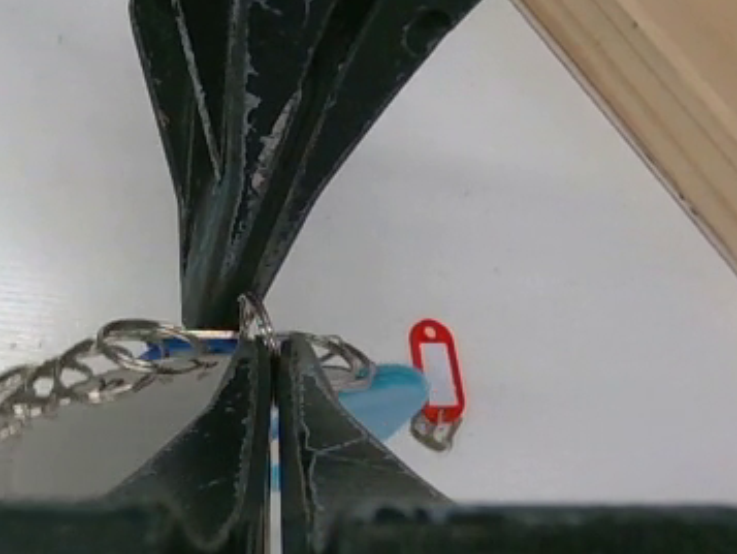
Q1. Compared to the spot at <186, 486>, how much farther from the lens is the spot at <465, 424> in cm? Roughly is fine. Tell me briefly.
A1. That's about 29 cm.

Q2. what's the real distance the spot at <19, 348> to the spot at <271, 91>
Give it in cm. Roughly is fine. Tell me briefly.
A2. 21 cm or so.

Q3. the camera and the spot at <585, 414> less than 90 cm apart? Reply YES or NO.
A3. YES.

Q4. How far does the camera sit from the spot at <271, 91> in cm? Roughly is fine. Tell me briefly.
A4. Around 14 cm.

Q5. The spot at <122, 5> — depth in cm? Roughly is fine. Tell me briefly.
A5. It's about 38 cm away.

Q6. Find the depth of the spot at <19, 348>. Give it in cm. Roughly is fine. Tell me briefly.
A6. It's 30 cm away.

